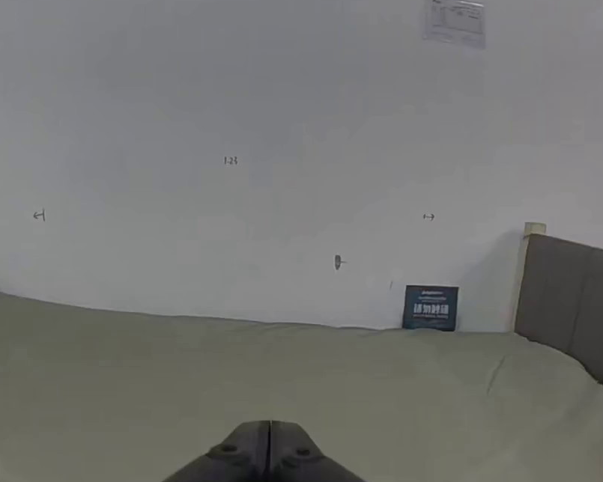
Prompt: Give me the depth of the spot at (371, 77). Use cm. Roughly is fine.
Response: 120

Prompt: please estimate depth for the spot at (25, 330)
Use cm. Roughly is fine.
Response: 90

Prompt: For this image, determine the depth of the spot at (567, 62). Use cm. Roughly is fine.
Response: 120

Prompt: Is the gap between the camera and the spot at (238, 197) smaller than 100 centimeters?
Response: nope

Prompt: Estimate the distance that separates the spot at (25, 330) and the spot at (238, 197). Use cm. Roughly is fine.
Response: 70

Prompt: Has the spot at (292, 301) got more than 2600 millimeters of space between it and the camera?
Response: nope

